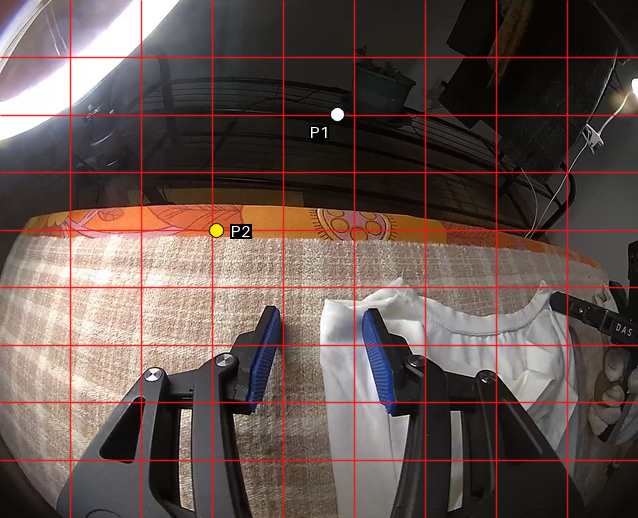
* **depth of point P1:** 0.503 metres
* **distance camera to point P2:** 0.149 metres
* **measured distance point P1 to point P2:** 0.479 metres
